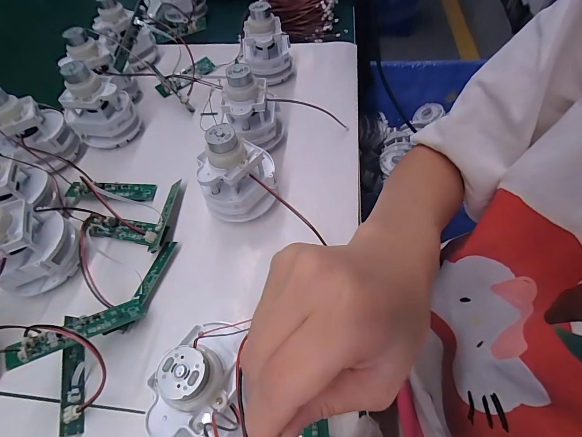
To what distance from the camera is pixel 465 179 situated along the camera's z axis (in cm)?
25.4

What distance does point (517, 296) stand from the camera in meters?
0.248

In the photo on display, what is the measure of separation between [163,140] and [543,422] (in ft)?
1.420

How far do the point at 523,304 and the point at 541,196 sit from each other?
0.096 m

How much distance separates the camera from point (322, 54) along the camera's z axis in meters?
0.462

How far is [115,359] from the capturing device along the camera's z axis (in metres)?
0.241

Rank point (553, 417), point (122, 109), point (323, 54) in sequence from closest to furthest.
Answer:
point (553, 417)
point (122, 109)
point (323, 54)

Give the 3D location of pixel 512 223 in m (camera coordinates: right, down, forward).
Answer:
(0.151, 0.003, 0.214)

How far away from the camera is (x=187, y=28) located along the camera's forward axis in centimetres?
48.1

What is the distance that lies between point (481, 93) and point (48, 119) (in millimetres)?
435

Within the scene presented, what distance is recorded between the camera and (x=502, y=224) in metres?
0.219

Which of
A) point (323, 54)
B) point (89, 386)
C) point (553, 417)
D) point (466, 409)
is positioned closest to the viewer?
point (553, 417)

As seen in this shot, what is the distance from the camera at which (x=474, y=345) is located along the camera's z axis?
277 millimetres

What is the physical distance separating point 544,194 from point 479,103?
3.41 inches

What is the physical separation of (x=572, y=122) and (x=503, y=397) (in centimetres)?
20.2

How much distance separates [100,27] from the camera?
419 mm

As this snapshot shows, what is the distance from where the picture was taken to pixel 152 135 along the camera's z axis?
380mm

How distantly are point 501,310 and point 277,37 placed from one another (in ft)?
1.203

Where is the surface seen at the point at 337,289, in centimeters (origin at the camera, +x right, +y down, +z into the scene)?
(1.6, 2.4, 10.5)

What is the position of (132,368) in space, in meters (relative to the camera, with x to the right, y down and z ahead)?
(-0.119, 0.113, 0.235)

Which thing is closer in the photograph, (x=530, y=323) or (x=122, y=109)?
(x=530, y=323)

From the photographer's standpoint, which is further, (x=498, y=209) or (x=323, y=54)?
(x=323, y=54)

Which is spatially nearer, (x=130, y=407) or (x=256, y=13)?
(x=130, y=407)
